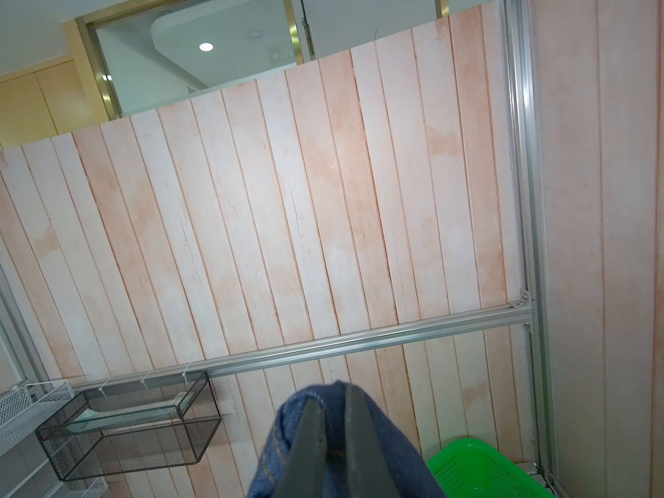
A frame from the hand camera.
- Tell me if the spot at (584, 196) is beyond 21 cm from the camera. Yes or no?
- yes
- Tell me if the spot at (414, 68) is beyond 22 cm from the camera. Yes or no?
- yes
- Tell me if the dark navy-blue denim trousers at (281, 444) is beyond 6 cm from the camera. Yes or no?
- yes
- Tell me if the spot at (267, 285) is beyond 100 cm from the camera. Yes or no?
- no
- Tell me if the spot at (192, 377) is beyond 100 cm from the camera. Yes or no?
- no
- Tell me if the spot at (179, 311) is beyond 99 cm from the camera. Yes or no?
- no
